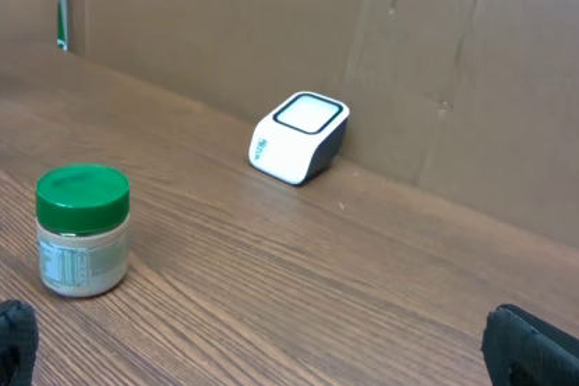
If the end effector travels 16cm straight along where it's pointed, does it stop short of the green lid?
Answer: yes
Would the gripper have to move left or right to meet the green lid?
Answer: left
